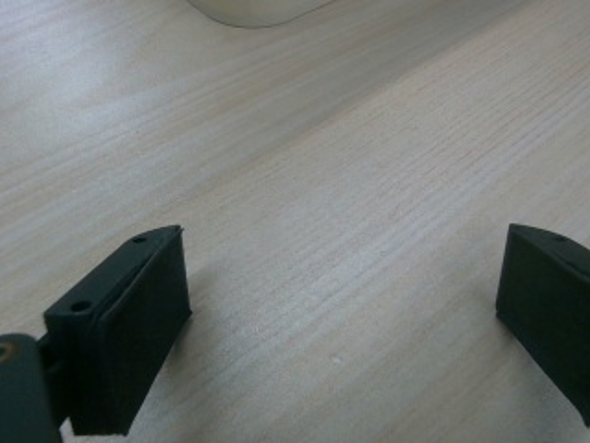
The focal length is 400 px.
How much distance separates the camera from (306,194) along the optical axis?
0.392 ft

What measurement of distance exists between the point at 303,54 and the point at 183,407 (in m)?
0.12

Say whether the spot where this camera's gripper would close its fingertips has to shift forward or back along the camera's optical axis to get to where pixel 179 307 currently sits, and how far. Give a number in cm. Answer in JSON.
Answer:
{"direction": "back", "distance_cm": 2.2}

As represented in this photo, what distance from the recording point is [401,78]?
5.67 inches

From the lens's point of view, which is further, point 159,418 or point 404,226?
point 404,226

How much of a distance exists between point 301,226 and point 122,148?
6.3cm

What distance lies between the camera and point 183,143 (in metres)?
0.13

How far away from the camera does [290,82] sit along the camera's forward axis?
0.470 ft

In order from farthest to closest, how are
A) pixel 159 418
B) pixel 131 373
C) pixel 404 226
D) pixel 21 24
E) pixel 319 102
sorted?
pixel 21 24 → pixel 319 102 → pixel 404 226 → pixel 159 418 → pixel 131 373

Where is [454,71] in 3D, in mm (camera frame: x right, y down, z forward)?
(60, -56, 146)

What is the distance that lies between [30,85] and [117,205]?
0.07 m

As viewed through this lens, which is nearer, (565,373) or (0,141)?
(565,373)

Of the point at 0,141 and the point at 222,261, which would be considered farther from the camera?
the point at 0,141

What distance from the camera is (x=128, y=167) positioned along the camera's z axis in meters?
0.12

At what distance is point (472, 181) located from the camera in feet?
0.40

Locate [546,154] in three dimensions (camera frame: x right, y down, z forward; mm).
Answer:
(82, -22, 126)

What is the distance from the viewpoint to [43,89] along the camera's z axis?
142mm

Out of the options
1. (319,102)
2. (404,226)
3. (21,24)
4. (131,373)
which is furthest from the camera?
(21,24)

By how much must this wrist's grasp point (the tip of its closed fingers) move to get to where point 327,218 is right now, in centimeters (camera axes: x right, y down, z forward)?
(-0.6, -0.7, 0.3)

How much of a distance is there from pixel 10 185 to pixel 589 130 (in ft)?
0.61

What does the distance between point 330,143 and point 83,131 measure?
3.17 inches

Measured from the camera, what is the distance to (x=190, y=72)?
0.479 feet

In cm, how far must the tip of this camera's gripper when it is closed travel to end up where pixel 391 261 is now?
1.2

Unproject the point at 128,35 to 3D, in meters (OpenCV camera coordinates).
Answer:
(-0.065, -0.072, 0.157)

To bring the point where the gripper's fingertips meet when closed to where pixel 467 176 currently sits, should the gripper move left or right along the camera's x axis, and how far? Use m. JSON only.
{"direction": "right", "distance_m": 0.038}

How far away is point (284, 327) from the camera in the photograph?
3.93 inches
